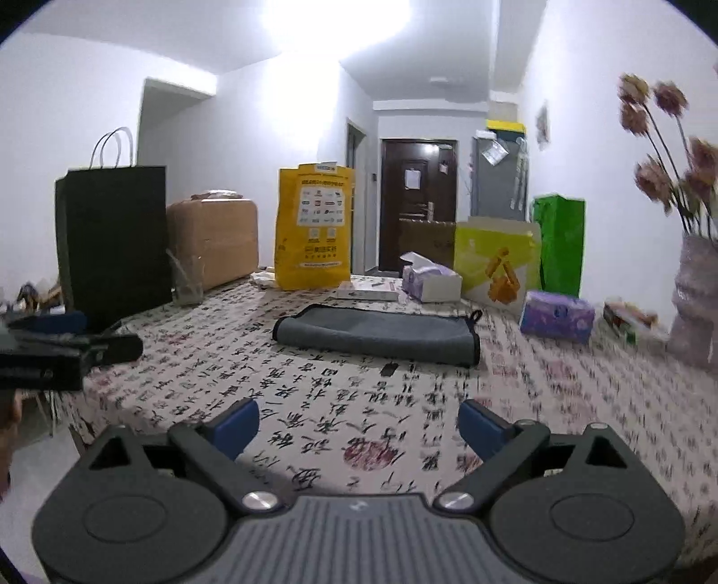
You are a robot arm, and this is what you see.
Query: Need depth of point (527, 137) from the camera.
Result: 8.5 feet
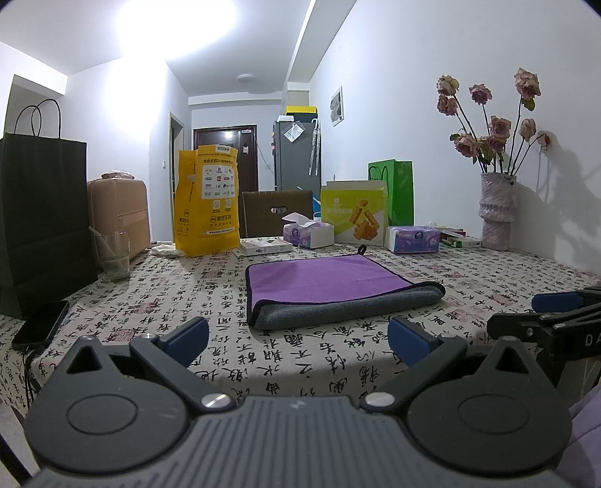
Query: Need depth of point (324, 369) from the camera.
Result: 0.8 feet
